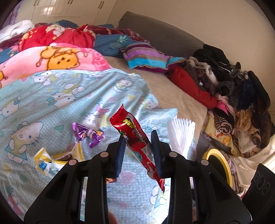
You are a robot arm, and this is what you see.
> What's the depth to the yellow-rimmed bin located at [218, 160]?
about 33.8cm
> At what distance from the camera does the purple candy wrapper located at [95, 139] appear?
about 21.5cm
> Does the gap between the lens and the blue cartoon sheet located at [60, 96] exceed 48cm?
no
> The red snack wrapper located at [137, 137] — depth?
about 11.0cm
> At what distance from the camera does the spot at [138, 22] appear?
about 143.1cm
